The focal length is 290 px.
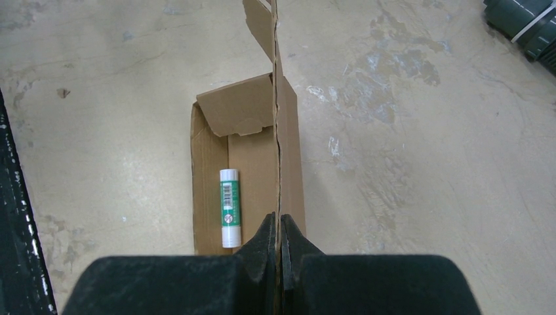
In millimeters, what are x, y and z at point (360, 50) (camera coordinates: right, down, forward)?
(104, -150, 382)

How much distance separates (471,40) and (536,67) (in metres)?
0.088

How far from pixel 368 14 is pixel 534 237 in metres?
0.343

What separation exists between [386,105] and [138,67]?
33.3 centimetres

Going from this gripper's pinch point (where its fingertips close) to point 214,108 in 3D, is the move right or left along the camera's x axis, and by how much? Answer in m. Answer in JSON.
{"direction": "left", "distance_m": 0.066}

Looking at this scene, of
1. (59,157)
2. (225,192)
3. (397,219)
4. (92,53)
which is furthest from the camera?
(92,53)

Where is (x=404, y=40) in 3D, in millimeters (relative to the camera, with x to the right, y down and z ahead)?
(165, -165, 385)

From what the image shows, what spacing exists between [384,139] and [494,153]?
0.132 meters

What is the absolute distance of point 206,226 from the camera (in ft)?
0.964

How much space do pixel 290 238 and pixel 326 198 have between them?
0.232 metres

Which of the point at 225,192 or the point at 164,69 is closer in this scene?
the point at 225,192

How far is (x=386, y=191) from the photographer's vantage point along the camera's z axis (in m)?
0.330

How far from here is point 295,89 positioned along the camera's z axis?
14.46 inches

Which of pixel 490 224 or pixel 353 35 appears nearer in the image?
pixel 490 224

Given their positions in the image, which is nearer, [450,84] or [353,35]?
[450,84]

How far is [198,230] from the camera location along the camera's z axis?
0.942 ft

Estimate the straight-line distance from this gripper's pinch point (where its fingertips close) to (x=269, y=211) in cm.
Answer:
15.4

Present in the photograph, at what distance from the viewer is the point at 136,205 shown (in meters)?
0.332

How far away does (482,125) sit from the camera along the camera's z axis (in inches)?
13.76

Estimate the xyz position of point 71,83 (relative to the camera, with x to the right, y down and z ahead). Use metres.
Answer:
(-0.285, -0.106, 0.379)

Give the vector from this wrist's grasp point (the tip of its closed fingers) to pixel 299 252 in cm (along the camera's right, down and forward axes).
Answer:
(0.7, 0.2, -5.9)

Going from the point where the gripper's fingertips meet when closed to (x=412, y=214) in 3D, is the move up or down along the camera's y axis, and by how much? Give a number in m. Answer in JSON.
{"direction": "down", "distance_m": 0.034}

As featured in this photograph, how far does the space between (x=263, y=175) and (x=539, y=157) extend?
0.330m

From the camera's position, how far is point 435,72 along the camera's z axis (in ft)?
1.215

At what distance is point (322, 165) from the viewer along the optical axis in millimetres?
340

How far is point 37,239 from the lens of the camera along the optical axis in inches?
12.71

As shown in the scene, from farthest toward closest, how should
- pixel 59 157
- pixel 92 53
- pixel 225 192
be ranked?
pixel 92 53 → pixel 59 157 → pixel 225 192
